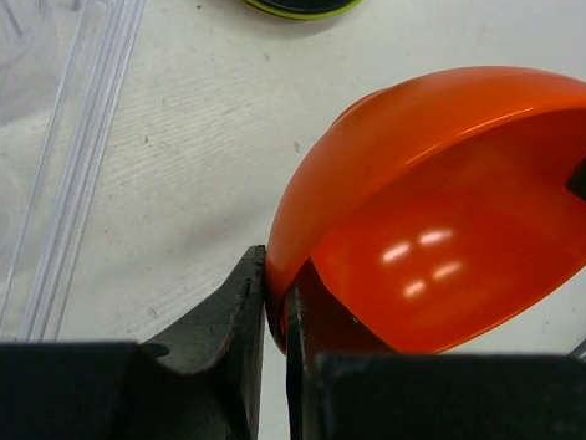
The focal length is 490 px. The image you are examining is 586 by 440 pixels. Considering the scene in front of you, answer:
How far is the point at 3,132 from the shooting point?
266 mm

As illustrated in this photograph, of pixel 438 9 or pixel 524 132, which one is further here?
pixel 438 9

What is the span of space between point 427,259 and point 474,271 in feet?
0.06

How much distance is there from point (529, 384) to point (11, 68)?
0.31 m

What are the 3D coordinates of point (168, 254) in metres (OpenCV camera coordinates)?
(-0.076, 0.021, 0.300)

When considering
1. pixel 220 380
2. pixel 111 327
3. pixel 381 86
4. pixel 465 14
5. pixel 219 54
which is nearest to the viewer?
pixel 220 380

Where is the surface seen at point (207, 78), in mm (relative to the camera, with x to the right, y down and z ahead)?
(-56, -92, 312)

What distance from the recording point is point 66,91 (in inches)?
10.99

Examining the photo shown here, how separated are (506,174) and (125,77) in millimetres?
230

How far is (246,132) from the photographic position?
322 millimetres

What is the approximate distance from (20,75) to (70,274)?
0.12 metres

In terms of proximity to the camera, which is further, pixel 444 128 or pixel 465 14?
pixel 465 14

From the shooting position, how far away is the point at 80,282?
28.1 cm

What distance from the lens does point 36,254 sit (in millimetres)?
272

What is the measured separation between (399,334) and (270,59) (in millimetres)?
223

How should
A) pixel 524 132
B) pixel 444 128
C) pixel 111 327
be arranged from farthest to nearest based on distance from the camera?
pixel 111 327, pixel 524 132, pixel 444 128

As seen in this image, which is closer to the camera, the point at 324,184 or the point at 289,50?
the point at 324,184

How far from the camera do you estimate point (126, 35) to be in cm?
29.2

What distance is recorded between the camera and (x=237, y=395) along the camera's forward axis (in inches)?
3.20

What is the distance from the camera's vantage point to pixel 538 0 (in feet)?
1.43

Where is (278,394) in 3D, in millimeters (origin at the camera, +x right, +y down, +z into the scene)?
(-10, 116, 326)

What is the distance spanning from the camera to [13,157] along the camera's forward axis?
0.27 m

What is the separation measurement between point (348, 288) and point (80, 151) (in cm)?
19.2
